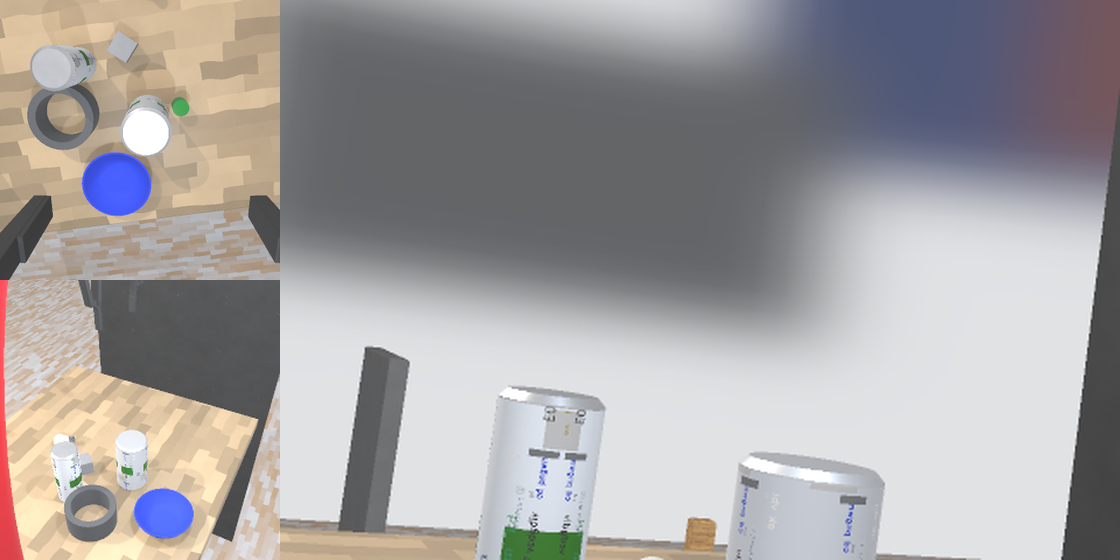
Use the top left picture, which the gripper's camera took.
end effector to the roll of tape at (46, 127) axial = 34.3 cm.
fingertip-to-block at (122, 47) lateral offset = 4.1 cm to the left.
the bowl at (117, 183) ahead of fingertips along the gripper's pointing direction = 35.9 cm.
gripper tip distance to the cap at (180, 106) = 33.6 cm.
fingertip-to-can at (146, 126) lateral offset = 0.5 cm to the left.
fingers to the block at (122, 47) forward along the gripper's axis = 33.3 cm.
